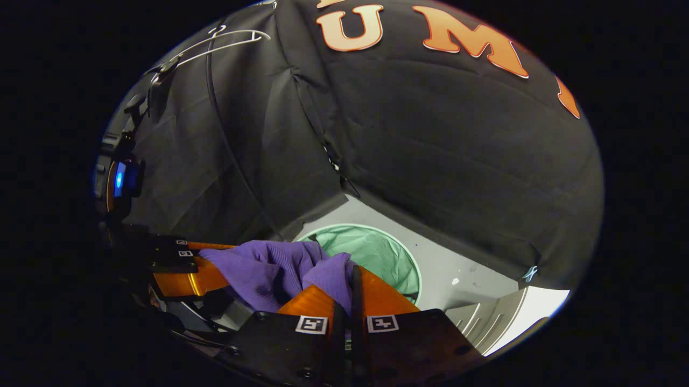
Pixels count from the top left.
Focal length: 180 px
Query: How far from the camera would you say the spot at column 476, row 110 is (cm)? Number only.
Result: 36.4
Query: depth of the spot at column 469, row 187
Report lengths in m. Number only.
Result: 0.508
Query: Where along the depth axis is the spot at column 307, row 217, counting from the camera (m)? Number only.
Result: 0.957
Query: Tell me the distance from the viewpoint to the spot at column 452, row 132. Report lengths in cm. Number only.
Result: 46.4
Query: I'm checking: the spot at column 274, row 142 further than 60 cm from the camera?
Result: yes
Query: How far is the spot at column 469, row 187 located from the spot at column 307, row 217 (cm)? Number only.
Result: 82.4
